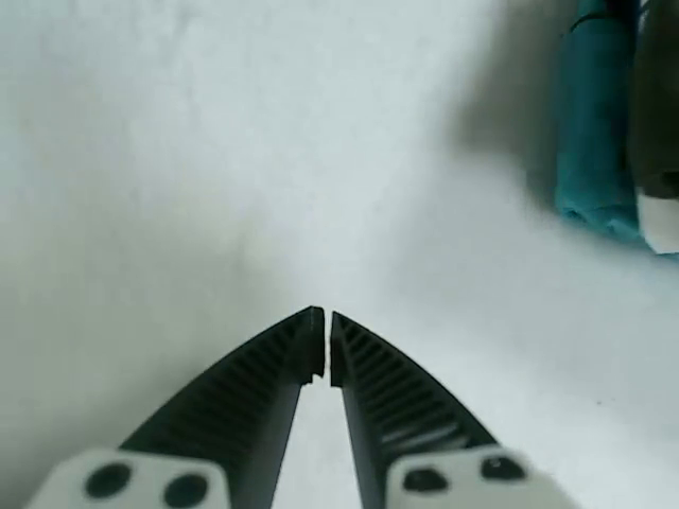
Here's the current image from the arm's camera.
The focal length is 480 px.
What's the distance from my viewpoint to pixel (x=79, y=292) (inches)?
~6.1 in
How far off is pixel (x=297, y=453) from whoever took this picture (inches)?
~6.1 in
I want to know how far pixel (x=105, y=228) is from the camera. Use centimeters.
~16.2 cm
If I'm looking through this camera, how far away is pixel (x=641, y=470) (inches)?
~6.8 in
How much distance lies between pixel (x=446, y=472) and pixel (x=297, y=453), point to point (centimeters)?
~9.0 cm
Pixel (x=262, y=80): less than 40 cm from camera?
yep
